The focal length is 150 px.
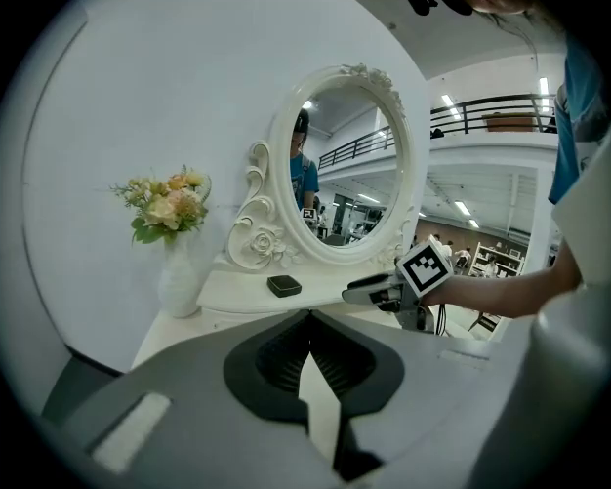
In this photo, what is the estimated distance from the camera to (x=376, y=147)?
11.338 ft

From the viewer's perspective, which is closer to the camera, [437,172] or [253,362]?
[253,362]

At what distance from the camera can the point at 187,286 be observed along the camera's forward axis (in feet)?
0.87

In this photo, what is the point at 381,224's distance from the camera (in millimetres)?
536

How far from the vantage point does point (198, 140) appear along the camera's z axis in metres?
0.26

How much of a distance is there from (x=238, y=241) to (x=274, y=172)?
0.19 m

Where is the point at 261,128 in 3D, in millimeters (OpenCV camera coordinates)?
(-111, -287, 301)

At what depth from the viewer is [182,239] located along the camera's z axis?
24.8cm

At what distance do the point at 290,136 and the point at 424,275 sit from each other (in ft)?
1.28

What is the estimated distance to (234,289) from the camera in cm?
30.0

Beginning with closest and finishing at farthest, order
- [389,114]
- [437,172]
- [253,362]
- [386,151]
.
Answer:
[253,362]
[389,114]
[437,172]
[386,151]

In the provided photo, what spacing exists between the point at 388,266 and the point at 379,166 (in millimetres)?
3574

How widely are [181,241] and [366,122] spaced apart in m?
5.51

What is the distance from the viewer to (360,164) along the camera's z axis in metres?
3.77

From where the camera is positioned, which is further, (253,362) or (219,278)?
(219,278)

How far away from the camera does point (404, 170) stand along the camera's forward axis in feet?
1.59

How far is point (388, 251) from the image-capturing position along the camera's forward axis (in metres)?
0.54

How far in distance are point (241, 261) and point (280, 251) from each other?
0.10m

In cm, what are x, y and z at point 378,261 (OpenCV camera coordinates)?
(28.4, 6.6, 54.0)

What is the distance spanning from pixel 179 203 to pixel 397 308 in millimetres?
418

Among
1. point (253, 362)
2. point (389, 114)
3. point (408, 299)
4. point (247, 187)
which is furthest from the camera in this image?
point (389, 114)

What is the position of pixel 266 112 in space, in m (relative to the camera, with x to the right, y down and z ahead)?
(-0.098, -0.330, 0.290)

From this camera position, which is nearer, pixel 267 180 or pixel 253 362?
pixel 253 362
